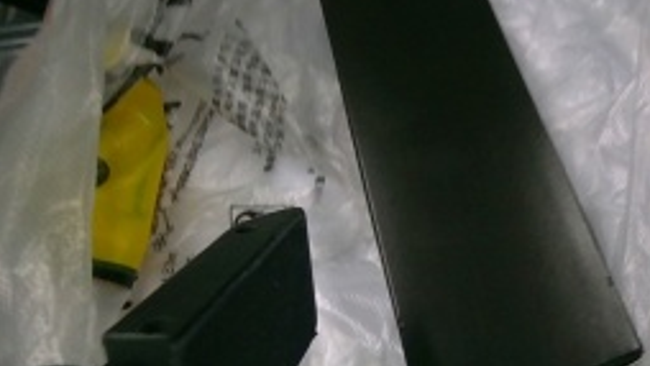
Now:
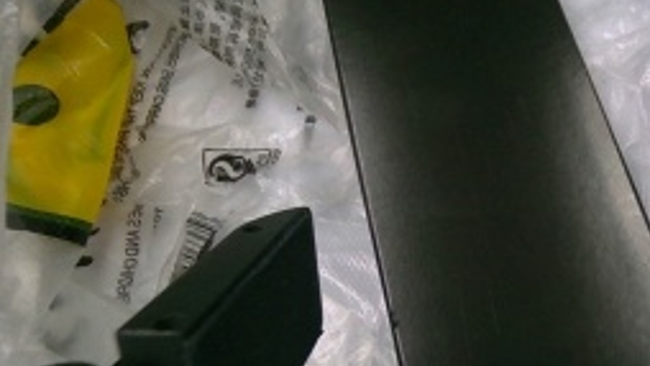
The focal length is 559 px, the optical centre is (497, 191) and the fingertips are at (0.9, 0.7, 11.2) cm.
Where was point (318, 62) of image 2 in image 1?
[327, 132]
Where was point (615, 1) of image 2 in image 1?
[575, 76]
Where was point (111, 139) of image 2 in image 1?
[151, 200]
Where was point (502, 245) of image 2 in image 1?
[484, 266]
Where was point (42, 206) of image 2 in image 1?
[98, 255]
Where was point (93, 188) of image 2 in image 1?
[137, 240]
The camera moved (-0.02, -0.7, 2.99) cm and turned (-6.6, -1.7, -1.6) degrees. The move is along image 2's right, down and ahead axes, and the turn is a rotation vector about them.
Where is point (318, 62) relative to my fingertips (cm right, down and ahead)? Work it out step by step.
Same point in image 1: (327, 132)
Lens distortion: small
Without the rotation = (327, 132) rotated by (6.6, 1.7, 1.6) degrees = (344, 62)
Disparity in x = 344 - 318 = 26 px
Pixels from centre = 344 - 497 = -153 px
Depth = (focal length * move right - pixels from centre * move ahead) / disparity = (559 * (-0.02) - (-153) * 2.99) / 26 = (-11.18 - (-457.47)) / 26 = 446.29 / 26 = 17.2 cm
Right of the camera = (x - centre x) * depth / focal length = (318 - 497) * 17.2 / 559 = -5.5 cm
Down from the camera = (y - centre y) * depth / focal length = (62 - 191) * 17.2 / 559 = -4.0 cm
Offset = (right, down, depth) - fingertips = (-5.5, -4.0, 17.2) - (0.9, 0.7, 11.2) = (-6.4, -4.7, 6.0) cm
Between the fingers? no
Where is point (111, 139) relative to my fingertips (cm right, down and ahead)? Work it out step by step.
Same point in image 1: (151, 200)
Lens distortion: small
Without the rotation = (151, 200) rotated by (6.6, 1.7, 1.6) degrees = (172, 126)
Disparity in x = 172 - 111 = 61 px
Pixels from centre = 172 - 497 = -325 px
Depth = (focal length * move right - pixels from centre * move ahead) / disparity = (559 * (-0.02) - (-325) * 2.99) / 61 = (-11.18 - (-971.75)) / 61 = 960.57 / 61 = 15.7 cm
Right of the camera: about -11.0 cm
Down from the camera: about -1.5 cm
Offset = (right, down, depth) - fingertips = (-11.0, -1.5, 15.7) - (0.9, 0.7, 11.2) = (-11.9, -2.2, 4.5) cm
Between the fingers? no
